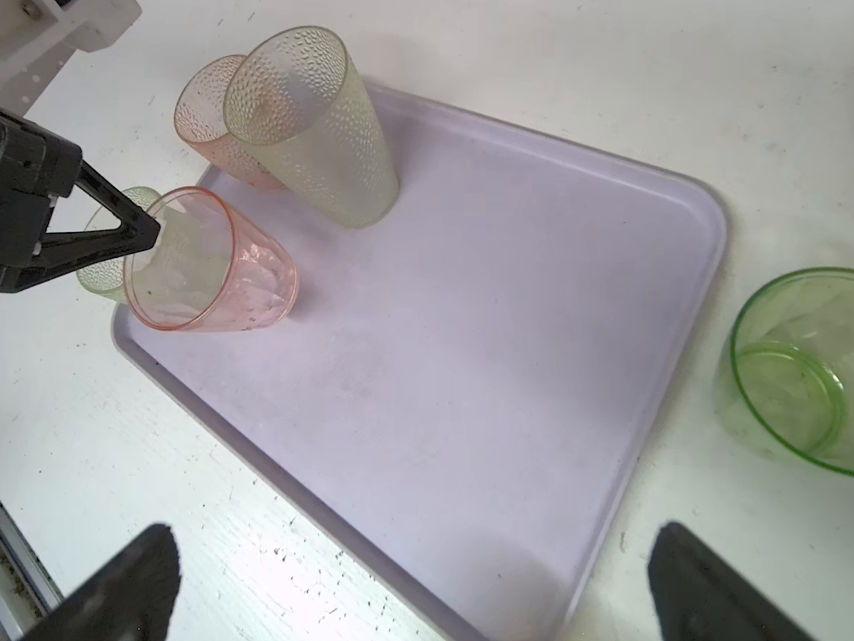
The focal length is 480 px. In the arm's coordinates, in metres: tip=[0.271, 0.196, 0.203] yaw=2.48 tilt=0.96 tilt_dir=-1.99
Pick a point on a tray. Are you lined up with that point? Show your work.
Tray: pixel (443, 406)
Spot straight below the gripper: (523, 529)
Error right in the image ≈ -0.041 m
Error up in the image ≈ 0.063 m
Image right, in the arm's axes = (cos(yaw), sin(yaw)) = (cos(2.48), sin(2.48)) = (-0.789, 0.614)
Image up, in the arm's axes = (-sin(yaw), cos(yaw)) = (-0.614, -0.789)
Move = error right × image right + error up × image up = -0.041 × (-0.789, 0.614) + 0.063 × (-0.614, -0.789) = (-0.006, -0.075) m
New position = tip + move = (0.271, 0.196) + (-0.006, -0.075) = (0.265, 0.121) m
Length of the move = √((-0.006)² + (-0.075)²) = 0.075 m
Lined up (within 0.02 m)? 0.075 ≥ 0.02, so no
